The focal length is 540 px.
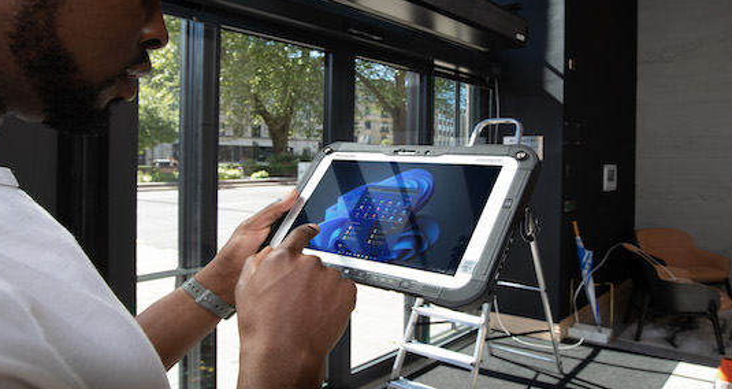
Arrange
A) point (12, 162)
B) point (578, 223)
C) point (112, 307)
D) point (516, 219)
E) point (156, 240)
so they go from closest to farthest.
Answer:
point (112, 307), point (516, 219), point (12, 162), point (156, 240), point (578, 223)

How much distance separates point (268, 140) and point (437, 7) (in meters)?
1.05

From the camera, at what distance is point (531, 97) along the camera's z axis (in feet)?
14.5

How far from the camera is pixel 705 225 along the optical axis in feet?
18.1

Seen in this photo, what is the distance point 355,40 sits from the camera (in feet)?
9.97

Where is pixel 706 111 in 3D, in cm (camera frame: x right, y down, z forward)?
(353, -86, 546)

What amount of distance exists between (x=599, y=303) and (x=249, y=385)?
4965mm

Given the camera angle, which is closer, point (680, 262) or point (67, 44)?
point (67, 44)

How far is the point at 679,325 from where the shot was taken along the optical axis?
15.8ft

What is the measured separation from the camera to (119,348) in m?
0.46

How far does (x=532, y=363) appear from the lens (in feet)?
12.7

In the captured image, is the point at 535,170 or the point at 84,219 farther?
the point at 84,219

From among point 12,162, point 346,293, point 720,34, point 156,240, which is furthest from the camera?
point 720,34

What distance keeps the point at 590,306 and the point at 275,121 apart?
3.47 meters

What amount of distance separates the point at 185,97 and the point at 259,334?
6.28 feet

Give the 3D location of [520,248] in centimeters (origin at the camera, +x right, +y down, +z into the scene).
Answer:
(125, 43, 436)

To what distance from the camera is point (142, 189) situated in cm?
217

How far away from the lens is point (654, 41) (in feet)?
18.6

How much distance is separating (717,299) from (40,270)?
4.81m

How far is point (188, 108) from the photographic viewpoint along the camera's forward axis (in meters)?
2.38

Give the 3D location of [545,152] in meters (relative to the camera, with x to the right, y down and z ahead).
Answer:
(1.45, -0.34, 4.32)

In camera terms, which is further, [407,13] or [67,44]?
[407,13]

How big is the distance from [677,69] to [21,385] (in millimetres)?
6456
